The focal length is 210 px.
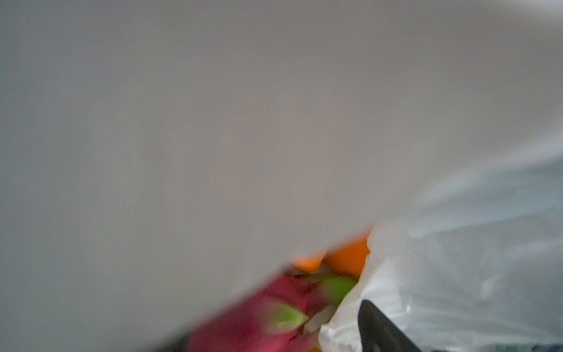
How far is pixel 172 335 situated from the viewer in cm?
7.0

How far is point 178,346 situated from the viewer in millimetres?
74

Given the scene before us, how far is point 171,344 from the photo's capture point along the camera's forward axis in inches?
2.84

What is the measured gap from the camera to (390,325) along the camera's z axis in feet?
0.242

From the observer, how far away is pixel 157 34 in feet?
0.671

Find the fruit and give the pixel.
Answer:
(256, 325)

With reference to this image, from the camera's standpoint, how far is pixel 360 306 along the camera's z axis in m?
0.089

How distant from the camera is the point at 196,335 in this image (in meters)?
0.140

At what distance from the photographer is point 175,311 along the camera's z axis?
168 mm
